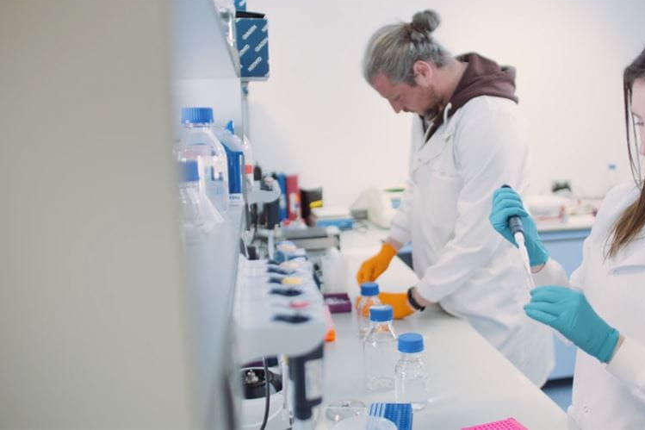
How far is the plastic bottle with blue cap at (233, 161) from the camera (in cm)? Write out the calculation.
Edge pixels: (226, 124), (242, 200)
True span ≈ 18.1 cm
Span in pixels = sqrt((242 - 226)^2 + (200 - 124)^2) = 78 px
Focal length ≈ 560 px
Distance from the camera = focal length * true span / span in pixels = 560 * 18.1 / 78 = 129.9 cm
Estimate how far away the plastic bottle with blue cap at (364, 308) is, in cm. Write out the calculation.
Edge pixels: (374, 282), (359, 337)
True span ≈ 18.3 cm
Span in pixels = sqrt((374 - 359)^2 + (337 - 282)^2) = 57 px
Distance from the camera = focal length * true span / span in pixels = 560 * 18.3 / 57 = 179.8 cm
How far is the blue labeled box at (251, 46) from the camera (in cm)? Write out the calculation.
Edge pixels: (251, 12), (252, 80)
True span ≈ 21.4 cm
Span in pixels = sqrt((252 - 251)^2 + (80 - 12)^2) = 68 px
Distance from the camera = focal length * true span / span in pixels = 560 * 21.4 / 68 = 176.2 cm
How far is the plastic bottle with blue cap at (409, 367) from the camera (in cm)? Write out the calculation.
Edge pixels: (414, 332), (414, 410)
True span ≈ 18.5 cm
Span in pixels = 410 - 332 = 78 px
Distance from the camera = focal length * true span / span in pixels = 560 * 18.5 / 78 = 132.8 cm
